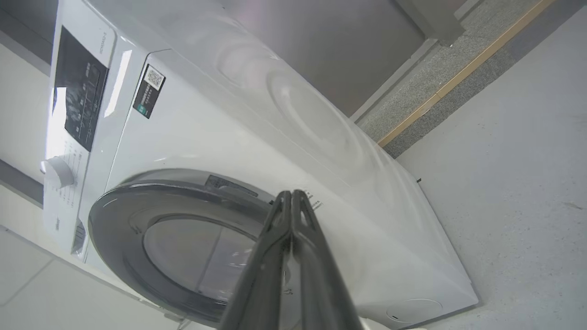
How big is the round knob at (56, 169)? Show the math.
Actual size ≈ 4.9 cm
Opposite edges: (52, 157), (62, 187)
Size in pixels = sqrt((62 - 52)^2 + (187 - 157)^2) = 32 px
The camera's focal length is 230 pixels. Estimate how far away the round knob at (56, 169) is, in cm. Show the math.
Depth = focal length * actual size / size in pixels = 230 * 4.9 / 32 = 35.2 cm
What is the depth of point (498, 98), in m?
0.72
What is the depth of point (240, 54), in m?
0.44
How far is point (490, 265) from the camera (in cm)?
47.7
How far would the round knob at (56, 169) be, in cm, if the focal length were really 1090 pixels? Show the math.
Depth = focal length * actual size / size in pixels = 1090 * 4.9 / 32 = 166.9 cm
